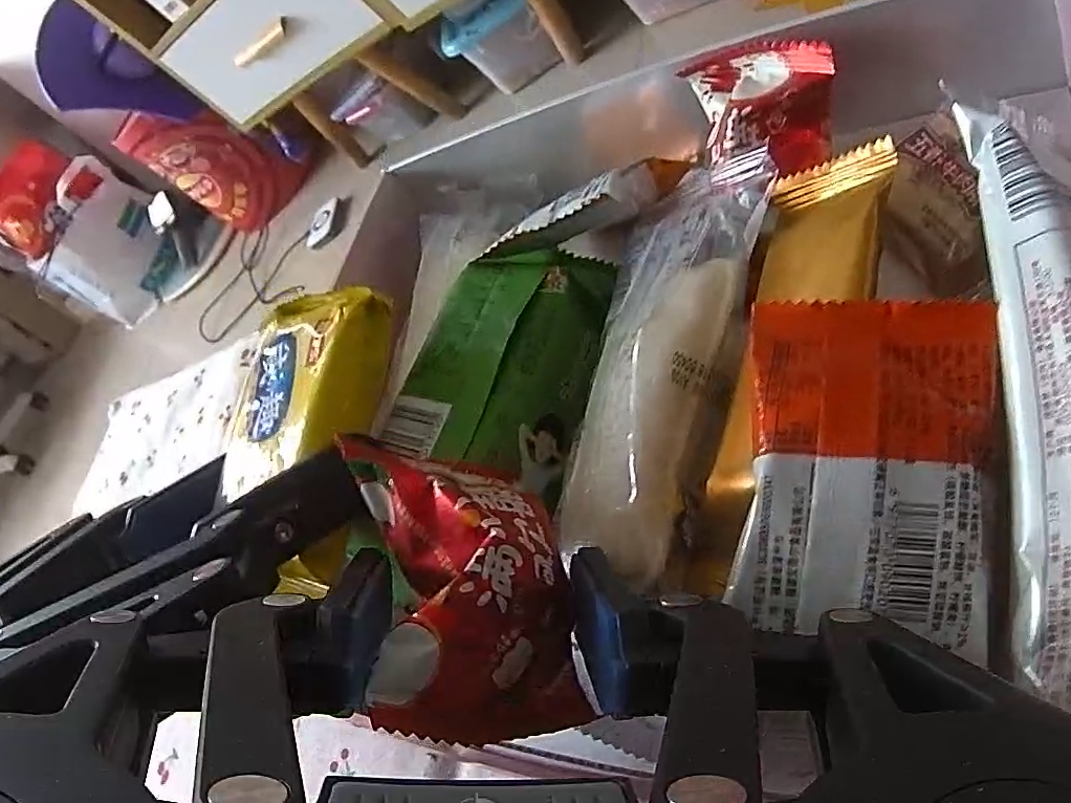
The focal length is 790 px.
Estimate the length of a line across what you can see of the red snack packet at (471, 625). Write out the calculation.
Actual size ≈ 4.6 cm
Edges: (456, 467), (483, 744)
Size in the image = √((483 − 456)² + (744 − 467)²) = 278 px
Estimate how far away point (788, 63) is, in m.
0.19
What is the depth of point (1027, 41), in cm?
15.8
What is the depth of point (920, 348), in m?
0.13
